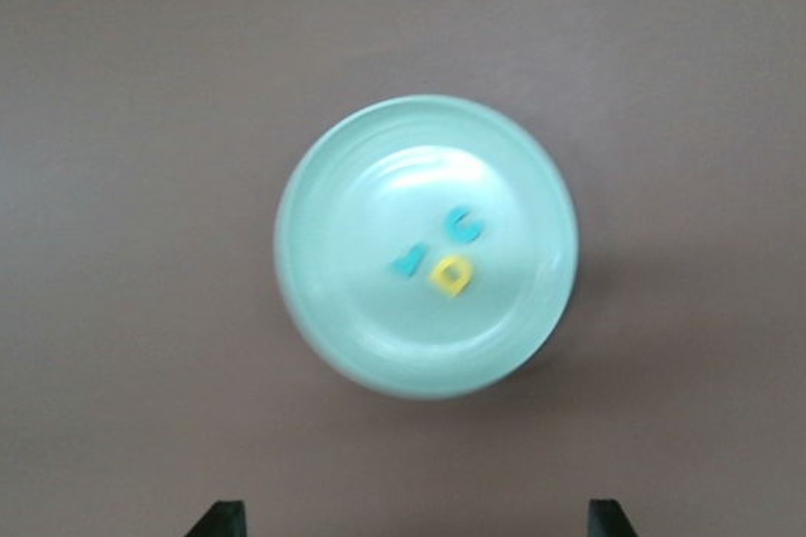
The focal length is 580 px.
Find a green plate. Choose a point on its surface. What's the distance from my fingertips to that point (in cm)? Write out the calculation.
Where the fingertips would meet: at (419, 512), depth: about 16.4 cm
Green plate: at (426, 230), depth: about 38.8 cm
Ahead = object depth - fingertip depth = 38.8 - 16.4 = 22.4 cm
Right of the fingertips: about -0.9 cm
Down from the fingertips: about -10.4 cm
Distance = sqrt(ahead^2 + right^2 + down^2) = sqrt(22.4^2 + (-0.9)^2 + (-10.4)^2) = 24.7 cm
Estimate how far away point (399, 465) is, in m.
0.430
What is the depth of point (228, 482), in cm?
44.5
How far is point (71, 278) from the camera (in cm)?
42.5
